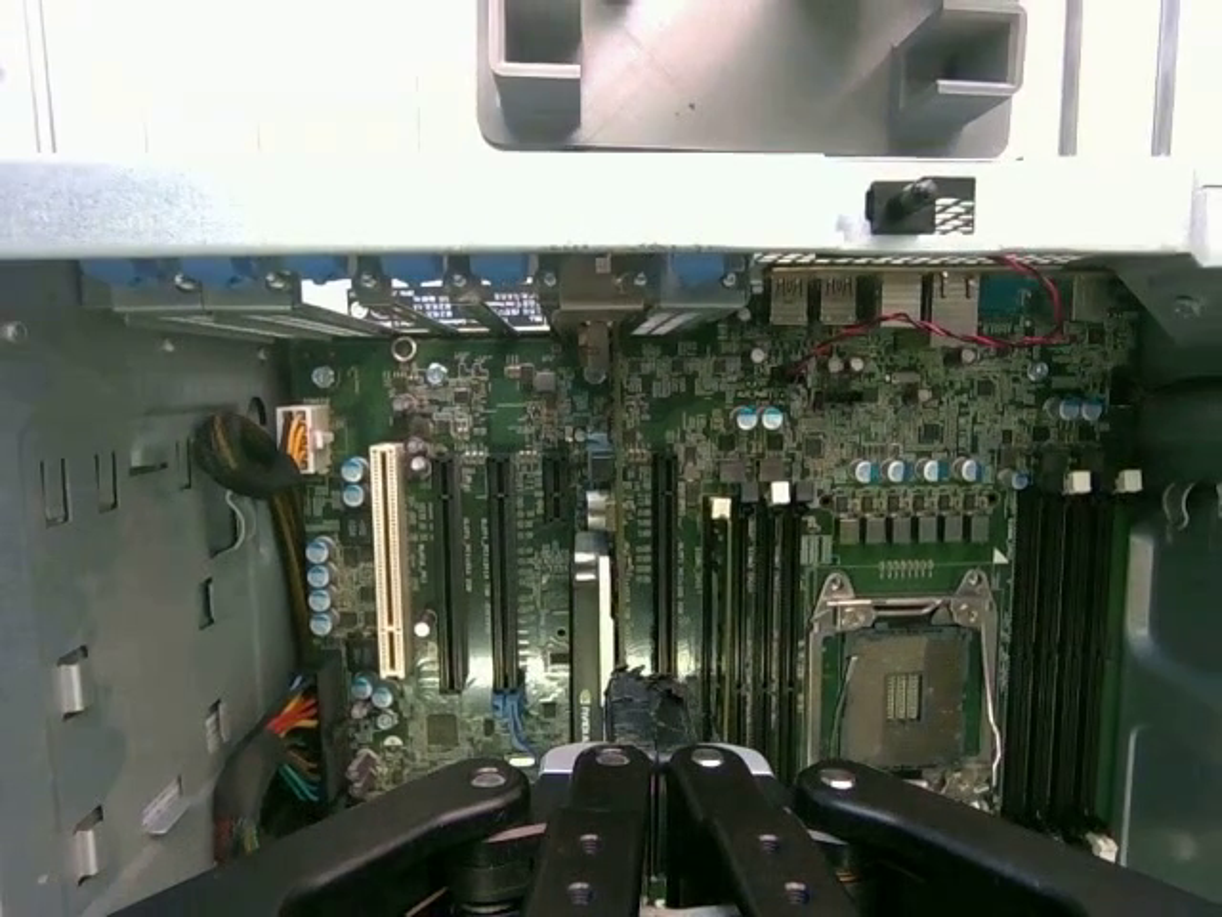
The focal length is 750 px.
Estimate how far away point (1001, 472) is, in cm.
29.0
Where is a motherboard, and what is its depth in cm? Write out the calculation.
Pixel: (760, 516)
Edges: (308, 528), (1022, 538)
Apparent size = √((1022 − 308)² + (538 − 528)²) = 714 px
Real size ≈ 27.6 cm
Depth = focal length × real size ÷ apparent size = 750 × 27.6 ÷ 714 = 29.0 cm
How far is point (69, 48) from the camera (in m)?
0.281
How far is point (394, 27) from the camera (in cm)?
28.5
